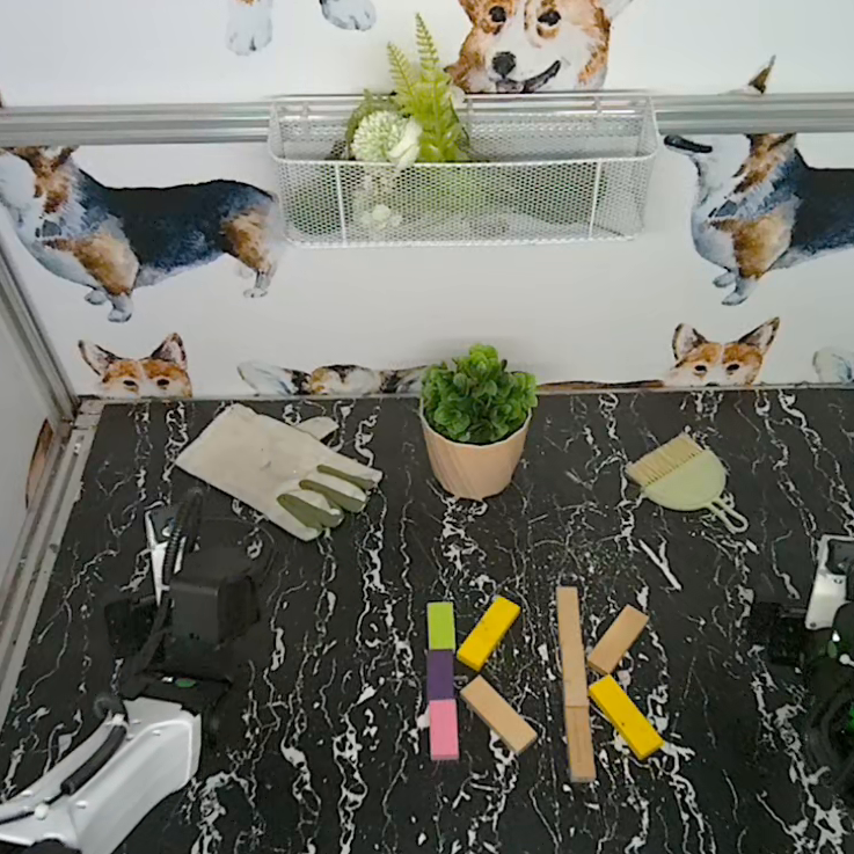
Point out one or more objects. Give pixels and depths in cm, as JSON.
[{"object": "pink block", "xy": [443, 735], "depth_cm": 89.3}, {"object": "long wooden block", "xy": [483, 699], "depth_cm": 93.4}, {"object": "green artificial potted plant", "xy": [479, 396], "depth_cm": 102.8}, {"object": "fern and white flower", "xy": [415, 118], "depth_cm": 83.4}, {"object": "pink plant pot", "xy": [479, 473], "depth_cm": 106.3}]
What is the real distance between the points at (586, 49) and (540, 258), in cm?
26.8
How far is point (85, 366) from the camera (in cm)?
123.0
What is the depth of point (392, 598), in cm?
102.7
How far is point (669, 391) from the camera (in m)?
1.269
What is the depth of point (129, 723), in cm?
59.5
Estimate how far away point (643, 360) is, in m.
1.256
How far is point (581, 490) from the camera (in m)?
1.133
